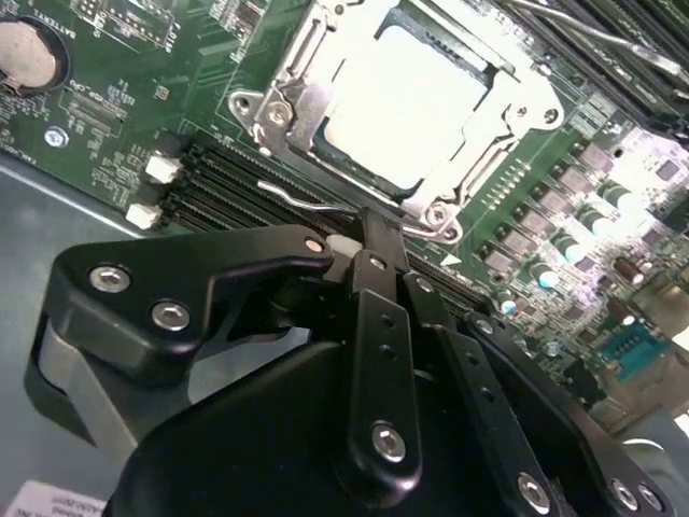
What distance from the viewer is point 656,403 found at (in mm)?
188

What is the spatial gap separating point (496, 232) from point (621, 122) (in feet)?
0.195

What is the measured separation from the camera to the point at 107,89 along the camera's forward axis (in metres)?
0.149

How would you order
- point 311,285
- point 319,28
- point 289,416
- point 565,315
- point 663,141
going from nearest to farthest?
point 289,416, point 311,285, point 319,28, point 663,141, point 565,315

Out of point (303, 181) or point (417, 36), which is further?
point (303, 181)

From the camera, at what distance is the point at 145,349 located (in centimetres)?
6.5

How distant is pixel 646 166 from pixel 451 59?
0.298 feet

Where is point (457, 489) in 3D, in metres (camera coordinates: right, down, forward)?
(0.018, 0.037, 0.068)

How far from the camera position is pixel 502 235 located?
0.174 metres

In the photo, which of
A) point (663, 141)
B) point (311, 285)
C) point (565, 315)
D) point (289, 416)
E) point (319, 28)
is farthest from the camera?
point (565, 315)

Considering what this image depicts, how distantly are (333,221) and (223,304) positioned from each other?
0.286 ft

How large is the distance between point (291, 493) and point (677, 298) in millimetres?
190

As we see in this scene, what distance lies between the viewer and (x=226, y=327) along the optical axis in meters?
0.097

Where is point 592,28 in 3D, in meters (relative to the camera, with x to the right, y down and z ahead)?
(0.082, -0.075, 0.138)

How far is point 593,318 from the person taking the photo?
7.90 inches

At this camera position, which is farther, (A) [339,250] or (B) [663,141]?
(B) [663,141]

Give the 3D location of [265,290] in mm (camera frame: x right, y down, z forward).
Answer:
(-19, 8, 106)

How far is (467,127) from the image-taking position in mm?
149

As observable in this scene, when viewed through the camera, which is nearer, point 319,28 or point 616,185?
point 319,28

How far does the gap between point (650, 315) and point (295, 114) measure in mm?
170

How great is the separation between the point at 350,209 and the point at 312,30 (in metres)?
0.065

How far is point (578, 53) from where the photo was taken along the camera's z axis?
14.2 cm

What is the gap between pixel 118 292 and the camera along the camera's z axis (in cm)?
7.0
